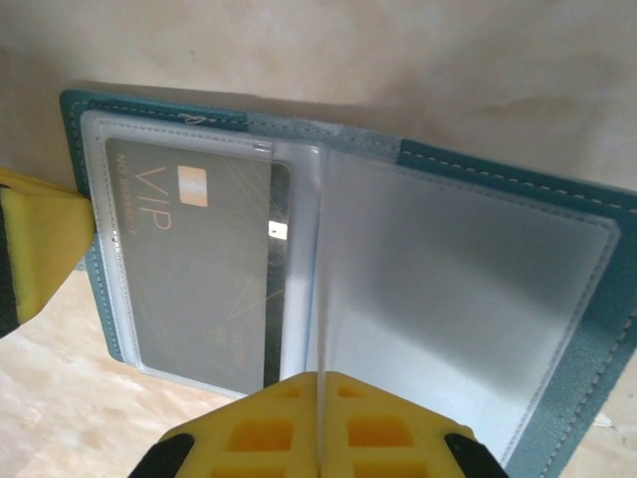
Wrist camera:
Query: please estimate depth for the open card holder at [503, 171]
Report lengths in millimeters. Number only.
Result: 97
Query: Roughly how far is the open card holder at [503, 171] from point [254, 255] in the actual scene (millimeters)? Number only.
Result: 71
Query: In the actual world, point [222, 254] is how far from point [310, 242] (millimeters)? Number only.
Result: 27
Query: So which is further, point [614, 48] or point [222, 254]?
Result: point [222, 254]
